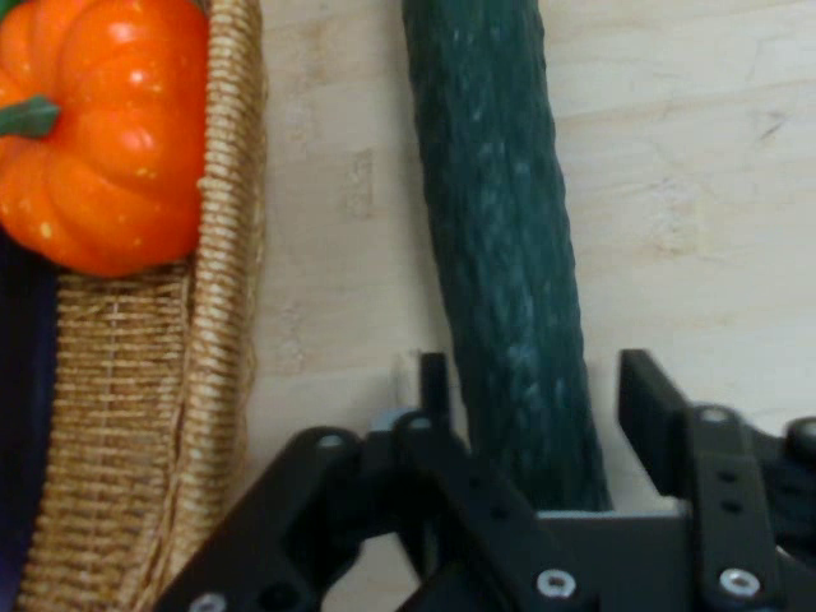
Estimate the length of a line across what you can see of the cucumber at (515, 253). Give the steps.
True size ≈ 3.5 cm
Endpoints: (438, 265), (572, 246)
Size in the image = √((572 − 438)² + (265 − 246)²) = 135 px
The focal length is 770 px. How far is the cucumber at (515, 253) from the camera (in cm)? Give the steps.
Distance = focal length × true size / size in the image = 770 × 3.5 / 135 = 20.0 cm
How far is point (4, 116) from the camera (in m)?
0.196
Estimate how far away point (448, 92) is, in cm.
20.4
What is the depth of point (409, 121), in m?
0.251
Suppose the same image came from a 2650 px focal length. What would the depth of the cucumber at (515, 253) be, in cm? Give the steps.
Distance = focal length × true size / size in the image = 2650 × 3.5 / 135 = 68.7 cm
